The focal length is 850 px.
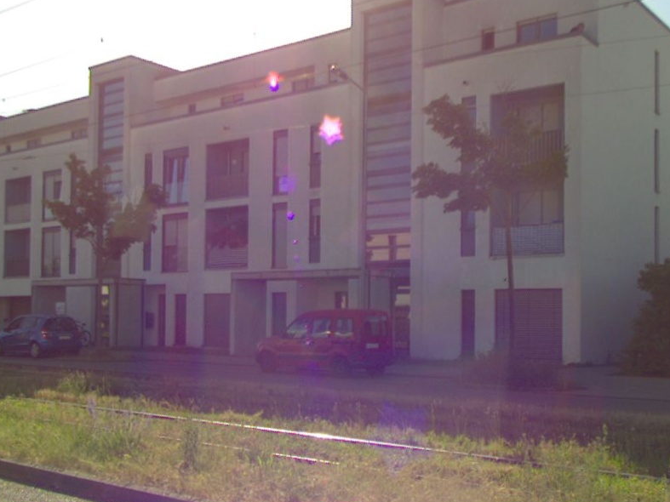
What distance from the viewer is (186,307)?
36.0m

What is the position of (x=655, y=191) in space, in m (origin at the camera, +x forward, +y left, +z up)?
(31.83, -11.67, 2.10)

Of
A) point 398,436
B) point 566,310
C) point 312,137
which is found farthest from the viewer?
point 312,137

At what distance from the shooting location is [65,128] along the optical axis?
44.7 metres

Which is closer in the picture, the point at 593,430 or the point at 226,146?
the point at 593,430

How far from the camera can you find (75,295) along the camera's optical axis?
134 feet

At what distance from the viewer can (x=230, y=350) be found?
98.0 feet

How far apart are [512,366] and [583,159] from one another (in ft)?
31.5

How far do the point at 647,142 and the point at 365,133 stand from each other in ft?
37.1

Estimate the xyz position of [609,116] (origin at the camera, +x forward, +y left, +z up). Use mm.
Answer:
(28163, -8823, 4206)

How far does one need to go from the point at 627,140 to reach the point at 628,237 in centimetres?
323

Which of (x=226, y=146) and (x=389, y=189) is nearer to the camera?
(x=389, y=189)

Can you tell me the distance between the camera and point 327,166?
31900 mm

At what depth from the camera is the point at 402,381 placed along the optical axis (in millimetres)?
21209

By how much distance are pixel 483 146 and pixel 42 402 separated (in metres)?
10.7

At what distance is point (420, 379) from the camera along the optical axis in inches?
868

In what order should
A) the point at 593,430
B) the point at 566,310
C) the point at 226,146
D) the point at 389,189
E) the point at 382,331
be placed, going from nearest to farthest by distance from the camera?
the point at 593,430 → the point at 382,331 → the point at 566,310 → the point at 389,189 → the point at 226,146

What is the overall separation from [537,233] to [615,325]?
13.8 ft

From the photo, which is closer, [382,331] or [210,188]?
[382,331]

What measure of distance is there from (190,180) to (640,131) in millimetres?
17889

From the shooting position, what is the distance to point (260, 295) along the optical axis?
31078 millimetres

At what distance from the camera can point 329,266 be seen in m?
31.6

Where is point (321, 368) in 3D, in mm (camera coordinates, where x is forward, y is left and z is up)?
(21974, 372, -2976)
